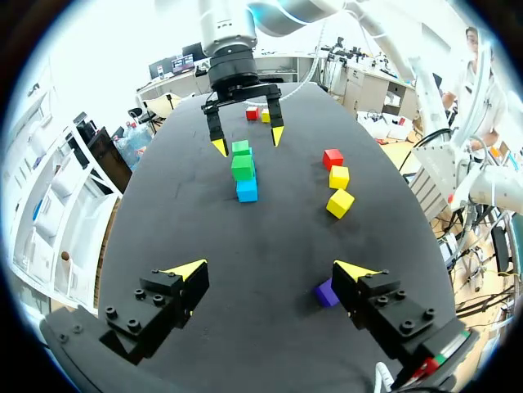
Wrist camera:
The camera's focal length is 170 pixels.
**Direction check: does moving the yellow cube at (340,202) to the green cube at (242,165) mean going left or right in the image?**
left

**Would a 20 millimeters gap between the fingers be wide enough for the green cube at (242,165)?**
no

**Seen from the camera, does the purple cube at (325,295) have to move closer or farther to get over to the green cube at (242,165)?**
farther

